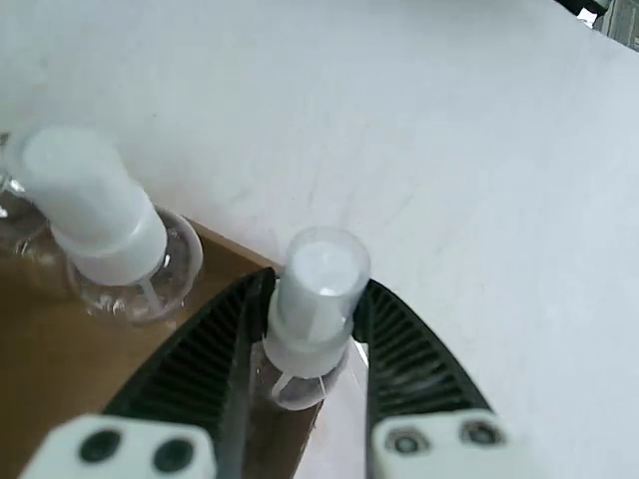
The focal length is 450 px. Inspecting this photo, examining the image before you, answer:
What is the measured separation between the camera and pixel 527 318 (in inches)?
10.35

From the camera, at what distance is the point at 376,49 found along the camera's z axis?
295 mm

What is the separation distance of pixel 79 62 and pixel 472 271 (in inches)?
9.80

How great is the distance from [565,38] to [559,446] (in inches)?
11.21

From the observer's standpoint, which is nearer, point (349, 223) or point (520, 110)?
point (349, 223)

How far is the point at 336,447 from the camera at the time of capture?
21.8 cm

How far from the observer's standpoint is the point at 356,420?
0.734ft

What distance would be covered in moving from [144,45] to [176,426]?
24.3cm

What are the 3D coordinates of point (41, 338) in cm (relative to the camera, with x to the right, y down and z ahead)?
(-13.0, 4.5, 20.4)

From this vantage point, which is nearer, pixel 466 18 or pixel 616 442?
pixel 616 442

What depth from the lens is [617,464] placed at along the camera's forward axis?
248 millimetres

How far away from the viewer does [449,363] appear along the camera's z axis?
0.10 meters

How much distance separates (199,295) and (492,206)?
0.599 ft

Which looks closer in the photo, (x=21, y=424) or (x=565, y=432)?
(x=21, y=424)

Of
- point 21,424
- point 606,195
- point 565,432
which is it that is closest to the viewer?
point 21,424

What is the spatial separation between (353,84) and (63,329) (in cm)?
21.0

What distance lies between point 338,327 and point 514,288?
0.17 m

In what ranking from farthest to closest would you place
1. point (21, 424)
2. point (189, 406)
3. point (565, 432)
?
point (565, 432)
point (21, 424)
point (189, 406)

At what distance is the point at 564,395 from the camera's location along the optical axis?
0.25 meters

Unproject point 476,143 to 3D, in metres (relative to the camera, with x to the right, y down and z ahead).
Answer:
(0.096, -0.063, 0.292)

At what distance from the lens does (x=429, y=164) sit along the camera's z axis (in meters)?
0.28

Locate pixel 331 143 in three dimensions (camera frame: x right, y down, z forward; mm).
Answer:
(2, -58, 268)

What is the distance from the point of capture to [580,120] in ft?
1.05
